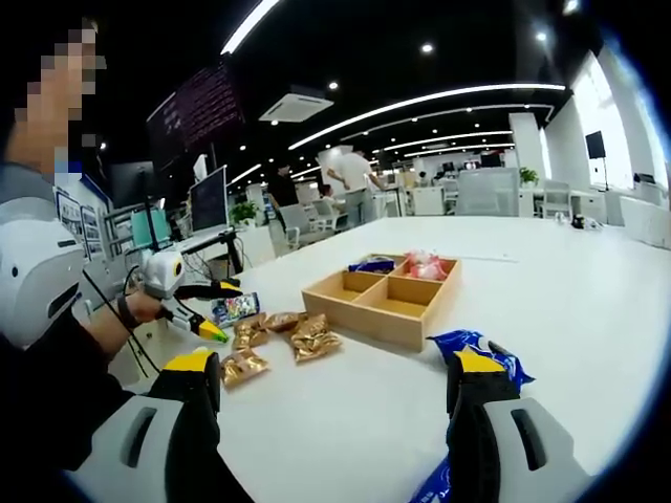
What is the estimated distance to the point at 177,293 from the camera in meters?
0.34

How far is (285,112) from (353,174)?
1.56 m

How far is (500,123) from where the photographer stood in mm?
3979

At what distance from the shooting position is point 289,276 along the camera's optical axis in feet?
1.93

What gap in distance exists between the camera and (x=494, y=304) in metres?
0.27

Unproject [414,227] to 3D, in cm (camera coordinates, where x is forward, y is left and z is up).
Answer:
(88.2, -33.9, 11.6)

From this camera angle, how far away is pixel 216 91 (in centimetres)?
57.8

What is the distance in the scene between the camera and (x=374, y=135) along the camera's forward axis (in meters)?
5.26

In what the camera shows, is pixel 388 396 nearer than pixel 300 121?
Yes

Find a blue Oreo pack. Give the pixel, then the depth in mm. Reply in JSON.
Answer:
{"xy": [472, 346], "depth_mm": 167}

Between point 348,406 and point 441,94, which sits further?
point 441,94

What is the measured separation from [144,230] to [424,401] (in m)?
1.84

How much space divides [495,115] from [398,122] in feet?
9.22

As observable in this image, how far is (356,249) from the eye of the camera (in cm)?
71.6

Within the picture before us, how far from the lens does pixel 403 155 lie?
533.8 cm

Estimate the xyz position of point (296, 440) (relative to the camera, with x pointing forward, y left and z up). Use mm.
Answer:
(144, 34, -166)

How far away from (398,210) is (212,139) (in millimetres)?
3493

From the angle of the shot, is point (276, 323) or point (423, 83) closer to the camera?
point (276, 323)
